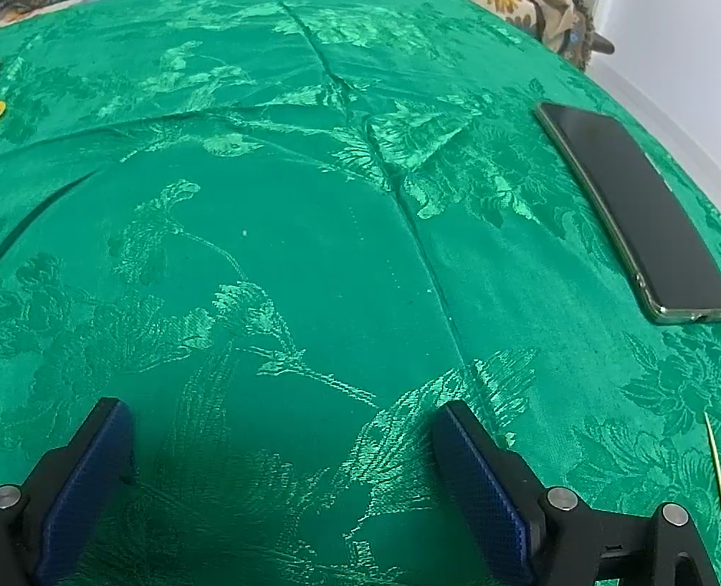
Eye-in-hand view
Checking: how far is the surface at (433,545) from the surface at (195,73)? ~10.7 in
How far does the surface at (622,251) lie from the point of view of this shot? ~7.0 in
Along the viewing direction, how far away is the surface at (101,531)? ~3.4 in
What depth would a depth sensor at the camera report for the surface at (195,73)? ~9.3 in
